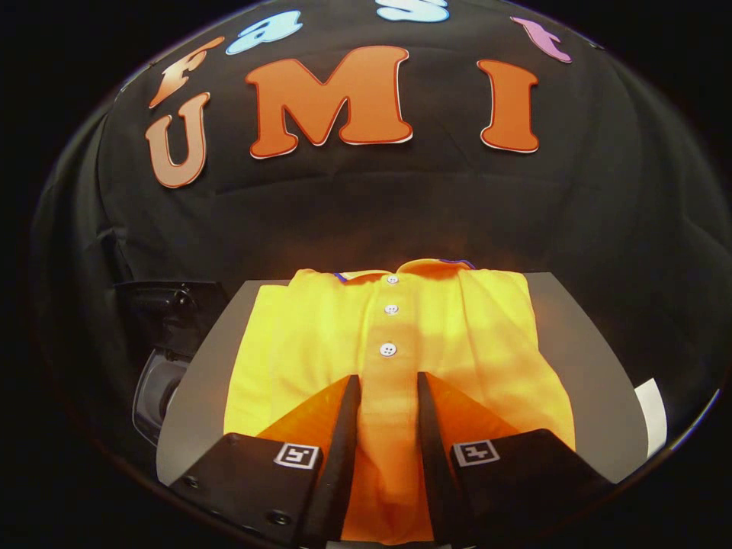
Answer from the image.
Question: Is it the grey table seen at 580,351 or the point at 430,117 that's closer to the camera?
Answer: the grey table seen at 580,351

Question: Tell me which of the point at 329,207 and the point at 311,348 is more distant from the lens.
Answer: the point at 329,207

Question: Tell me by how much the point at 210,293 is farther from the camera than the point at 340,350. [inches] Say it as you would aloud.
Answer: seven inches

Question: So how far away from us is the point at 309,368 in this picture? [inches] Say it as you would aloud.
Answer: seven inches

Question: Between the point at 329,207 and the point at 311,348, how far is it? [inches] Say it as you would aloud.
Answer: nineteen inches

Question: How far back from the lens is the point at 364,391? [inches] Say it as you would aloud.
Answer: five inches

